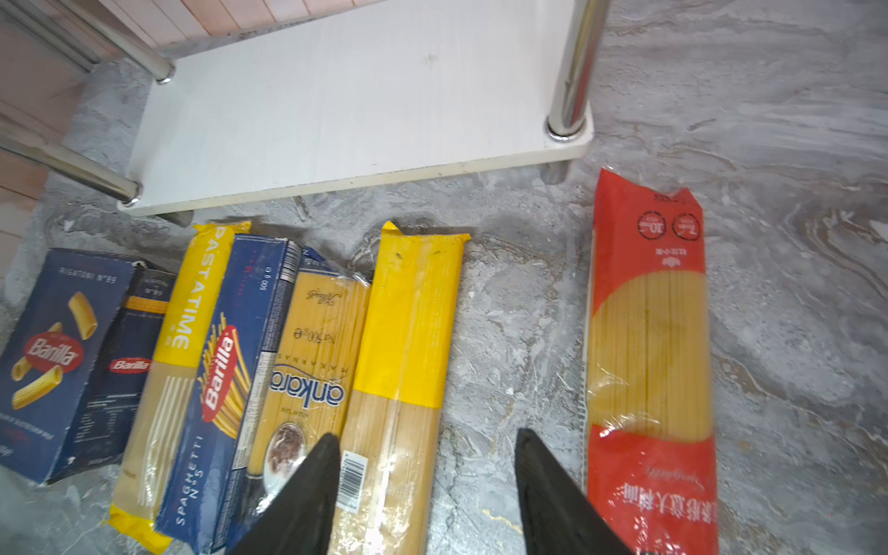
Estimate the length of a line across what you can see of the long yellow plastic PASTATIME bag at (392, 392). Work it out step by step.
Physical size ≈ 7.9 cm
Opposite edges: (354, 387), (442, 400)
Size in the image = √((442 - 354)² + (400 - 387)²) = 89 px
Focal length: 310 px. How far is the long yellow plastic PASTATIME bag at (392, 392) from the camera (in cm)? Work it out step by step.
Depth = focal length · physical size / size in the image = 310 · 7.9 / 89 = 27.5 cm
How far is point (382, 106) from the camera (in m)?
0.296
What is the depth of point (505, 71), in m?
0.271
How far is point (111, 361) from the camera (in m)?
0.310
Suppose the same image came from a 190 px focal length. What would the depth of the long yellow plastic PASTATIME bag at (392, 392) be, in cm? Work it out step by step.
Depth = focal length · physical size / size in the image = 190 · 7.9 / 89 = 16.9 cm
